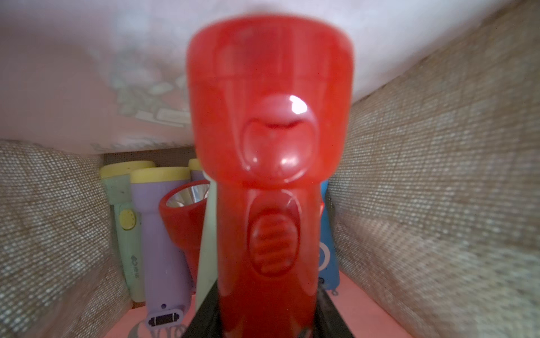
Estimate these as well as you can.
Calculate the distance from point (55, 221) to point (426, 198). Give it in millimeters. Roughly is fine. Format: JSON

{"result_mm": 205}

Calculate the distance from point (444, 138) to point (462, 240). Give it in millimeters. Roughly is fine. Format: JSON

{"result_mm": 40}

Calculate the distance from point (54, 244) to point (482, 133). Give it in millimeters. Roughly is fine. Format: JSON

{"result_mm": 216}

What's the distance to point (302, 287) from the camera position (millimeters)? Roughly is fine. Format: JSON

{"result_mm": 63}

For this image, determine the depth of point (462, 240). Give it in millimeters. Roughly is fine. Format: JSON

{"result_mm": 78}

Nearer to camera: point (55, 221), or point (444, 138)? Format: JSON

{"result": "point (444, 138)"}

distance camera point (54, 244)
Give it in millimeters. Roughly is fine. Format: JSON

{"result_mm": 111}

